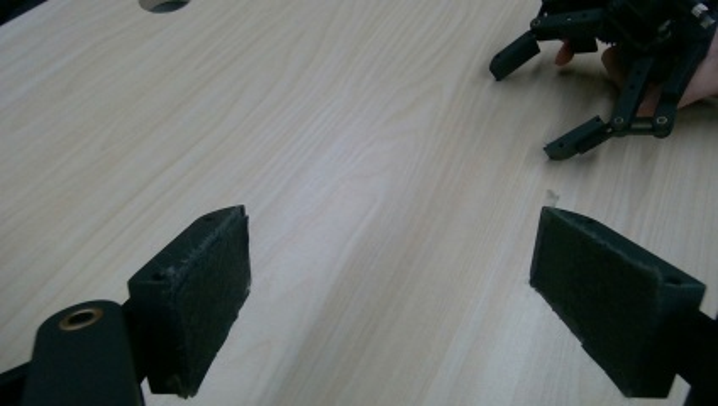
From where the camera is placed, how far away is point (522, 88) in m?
0.32

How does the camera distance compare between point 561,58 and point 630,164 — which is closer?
point 630,164

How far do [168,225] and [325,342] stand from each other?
127mm

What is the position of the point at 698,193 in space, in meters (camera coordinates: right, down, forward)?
(0.253, -0.007, 0.272)

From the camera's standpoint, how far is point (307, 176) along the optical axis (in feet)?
0.86

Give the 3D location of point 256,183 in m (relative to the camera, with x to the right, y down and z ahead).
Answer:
(-0.072, -0.014, 0.257)

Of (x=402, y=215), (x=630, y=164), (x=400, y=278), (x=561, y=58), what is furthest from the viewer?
(x=561, y=58)

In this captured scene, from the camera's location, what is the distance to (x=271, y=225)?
0.794 ft

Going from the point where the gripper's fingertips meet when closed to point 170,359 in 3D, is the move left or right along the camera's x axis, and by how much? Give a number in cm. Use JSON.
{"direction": "left", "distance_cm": 4.3}

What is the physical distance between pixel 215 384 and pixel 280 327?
43mm

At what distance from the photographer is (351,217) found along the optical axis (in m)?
0.25

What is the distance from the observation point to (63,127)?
0.28 m

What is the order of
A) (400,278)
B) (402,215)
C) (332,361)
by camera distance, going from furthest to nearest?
(402,215), (400,278), (332,361)

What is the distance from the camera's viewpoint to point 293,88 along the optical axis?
306 mm

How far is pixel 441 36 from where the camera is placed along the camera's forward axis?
35.0 cm

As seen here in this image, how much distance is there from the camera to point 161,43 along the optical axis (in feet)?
1.07

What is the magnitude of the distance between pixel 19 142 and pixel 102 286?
0.468ft

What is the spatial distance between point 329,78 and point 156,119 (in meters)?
0.14

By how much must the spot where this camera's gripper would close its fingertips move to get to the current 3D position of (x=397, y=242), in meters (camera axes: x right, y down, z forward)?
(0.015, 0.018, 0.127)

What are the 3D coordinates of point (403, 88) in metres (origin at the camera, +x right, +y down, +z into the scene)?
(0.038, -0.097, 0.312)

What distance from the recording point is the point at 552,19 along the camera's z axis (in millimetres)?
280

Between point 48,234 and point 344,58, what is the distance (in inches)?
10.09

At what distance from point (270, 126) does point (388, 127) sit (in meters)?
0.09

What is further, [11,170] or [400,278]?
[11,170]

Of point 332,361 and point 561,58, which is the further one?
point 561,58

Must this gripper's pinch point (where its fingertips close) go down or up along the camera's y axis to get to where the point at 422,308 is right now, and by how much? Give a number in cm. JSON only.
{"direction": "down", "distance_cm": 5.6}

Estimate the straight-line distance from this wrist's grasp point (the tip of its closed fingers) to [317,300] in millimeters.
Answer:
122
